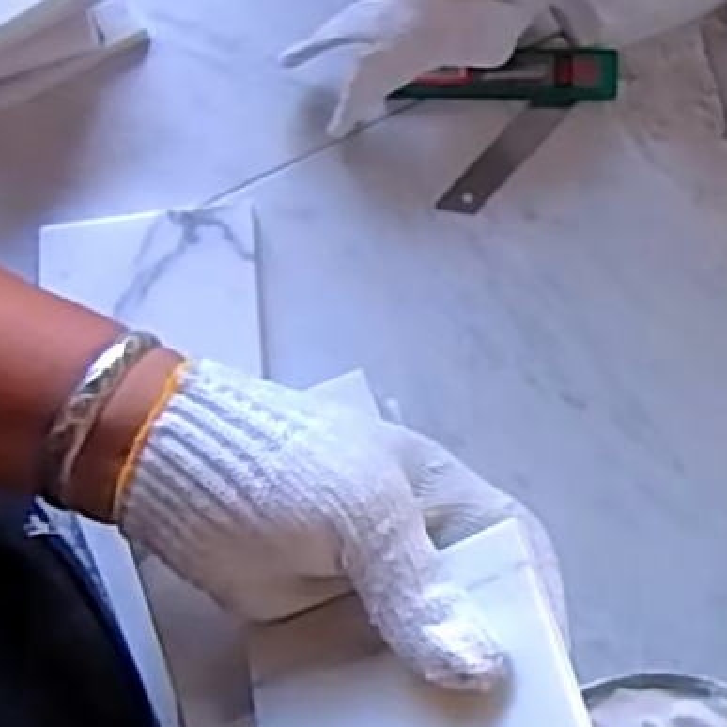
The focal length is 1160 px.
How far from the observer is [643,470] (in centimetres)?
50.9

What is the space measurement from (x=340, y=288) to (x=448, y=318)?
5.3 cm

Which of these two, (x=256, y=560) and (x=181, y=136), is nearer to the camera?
(x=256, y=560)

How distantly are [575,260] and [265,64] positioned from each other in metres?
0.186

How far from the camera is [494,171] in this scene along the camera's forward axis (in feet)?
1.823

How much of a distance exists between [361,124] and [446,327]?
0.112 metres

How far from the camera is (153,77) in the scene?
1.952 feet

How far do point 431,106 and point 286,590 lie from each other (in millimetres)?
290

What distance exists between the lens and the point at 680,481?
0.507 metres

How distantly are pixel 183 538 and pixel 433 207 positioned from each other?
251mm

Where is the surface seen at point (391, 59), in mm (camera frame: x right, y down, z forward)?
(13, -139, 522)

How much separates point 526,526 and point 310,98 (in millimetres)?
290

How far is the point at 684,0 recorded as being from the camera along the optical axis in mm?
556

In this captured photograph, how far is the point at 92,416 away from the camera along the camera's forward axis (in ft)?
1.185

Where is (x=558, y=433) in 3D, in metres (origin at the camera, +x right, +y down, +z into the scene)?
(0.088, 0.031, 0.517)

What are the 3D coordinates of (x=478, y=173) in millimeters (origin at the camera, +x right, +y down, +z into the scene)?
(56, -93, 557)

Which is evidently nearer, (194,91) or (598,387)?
(598,387)

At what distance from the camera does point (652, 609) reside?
492 millimetres

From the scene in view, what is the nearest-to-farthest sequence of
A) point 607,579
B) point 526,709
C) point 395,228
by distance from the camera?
point 526,709 < point 607,579 < point 395,228

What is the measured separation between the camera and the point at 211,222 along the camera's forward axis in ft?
1.810

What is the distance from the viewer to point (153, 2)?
23.57 inches

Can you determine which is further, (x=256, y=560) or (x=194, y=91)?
(x=194, y=91)

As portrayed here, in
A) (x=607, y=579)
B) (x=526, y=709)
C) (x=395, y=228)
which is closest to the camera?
(x=526, y=709)
